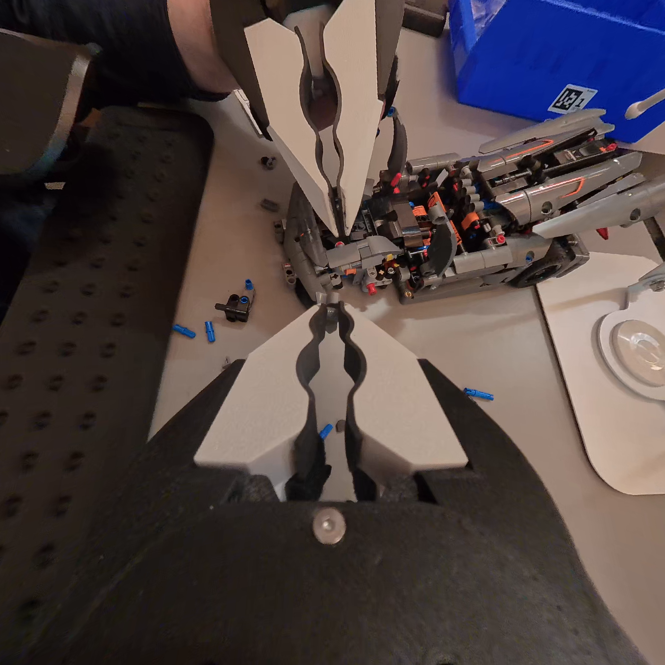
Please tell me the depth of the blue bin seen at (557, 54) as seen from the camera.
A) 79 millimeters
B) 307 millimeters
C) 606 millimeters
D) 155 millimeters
B)
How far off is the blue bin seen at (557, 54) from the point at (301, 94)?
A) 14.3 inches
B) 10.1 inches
A)
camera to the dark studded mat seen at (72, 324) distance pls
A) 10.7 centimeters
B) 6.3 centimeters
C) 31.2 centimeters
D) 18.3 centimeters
D)
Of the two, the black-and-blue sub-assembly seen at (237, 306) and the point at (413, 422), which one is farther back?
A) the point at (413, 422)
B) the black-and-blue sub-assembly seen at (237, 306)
B)
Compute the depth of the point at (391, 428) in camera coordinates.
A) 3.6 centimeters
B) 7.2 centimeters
B)
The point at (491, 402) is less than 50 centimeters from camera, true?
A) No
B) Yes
B)
